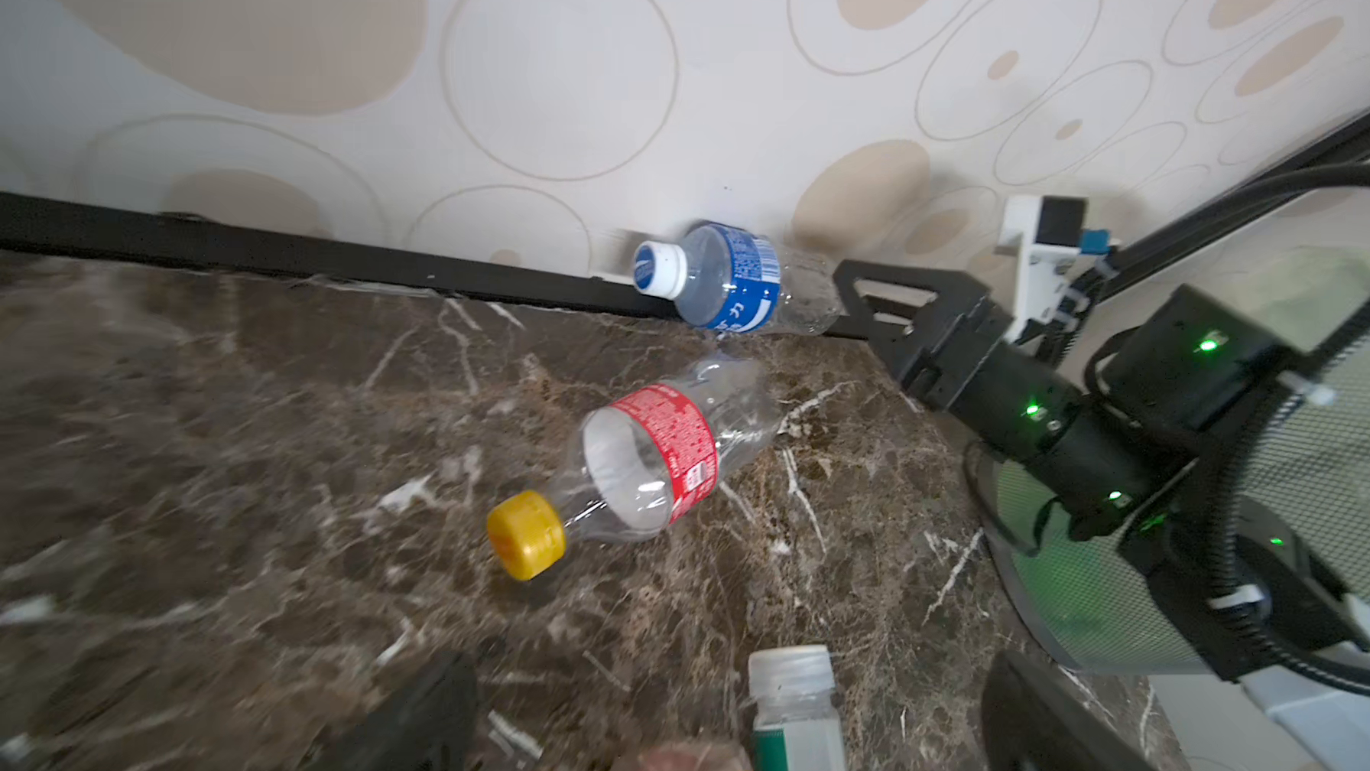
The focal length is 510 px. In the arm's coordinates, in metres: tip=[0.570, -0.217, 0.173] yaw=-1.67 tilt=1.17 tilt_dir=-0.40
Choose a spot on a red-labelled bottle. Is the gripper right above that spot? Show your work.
Red-labelled bottle: at (647, 461)
Spot straight below the gripper: (492, 731)
Offset right in the picture ≈ 0.026 m
Offset up in the picture ≈ 0.091 m
Picture right, in the arm's axes = (cos(yaw), sin(yaw)) = (cos(-1.67), sin(-1.67)) = (-0.099, -0.995)
Picture up, in the arm's axes = (-sin(yaw), cos(yaw)) = (0.995, -0.099)
Move = offset right * picture right + offset up * picture up = 0.026 * (-0.099, -0.995) + 0.091 * (0.995, -0.099) = (0.088, -0.035) m
Goal = tip + move = (0.570, -0.217) + (0.088, -0.035) = (0.658, -0.252) m
Distance to move = sqrt(0.088^2 + (-0.035)^2) = 0.095 m
Lined up (within 0.02 m)? 0.095 >= 0.02, so no
